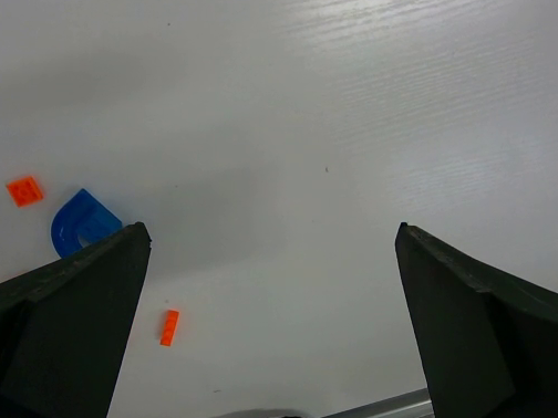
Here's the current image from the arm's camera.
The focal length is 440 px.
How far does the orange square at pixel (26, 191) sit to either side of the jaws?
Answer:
0.159 meters left
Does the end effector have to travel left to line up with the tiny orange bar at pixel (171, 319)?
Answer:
yep
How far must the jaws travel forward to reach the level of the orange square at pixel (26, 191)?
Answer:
approximately 0.089 meters
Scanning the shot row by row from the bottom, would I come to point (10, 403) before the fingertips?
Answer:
yep
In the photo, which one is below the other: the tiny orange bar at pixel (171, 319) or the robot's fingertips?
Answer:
the tiny orange bar at pixel (171, 319)
